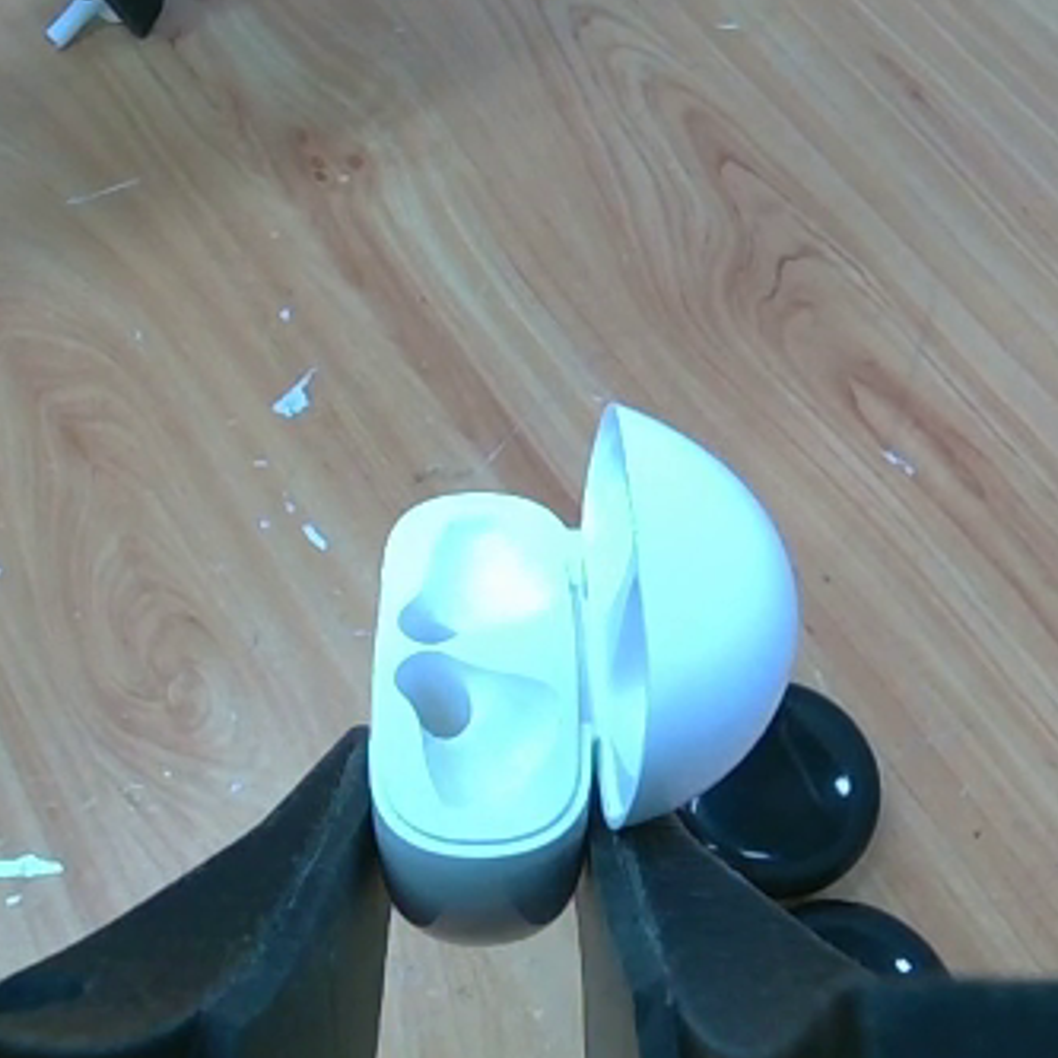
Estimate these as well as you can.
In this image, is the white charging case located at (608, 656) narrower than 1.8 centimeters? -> No
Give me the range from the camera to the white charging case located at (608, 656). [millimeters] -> Approx. 116 millimeters
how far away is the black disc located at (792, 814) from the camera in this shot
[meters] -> Approx. 0.261 meters
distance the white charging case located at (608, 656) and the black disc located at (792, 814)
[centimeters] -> Approx. 15.7 centimeters
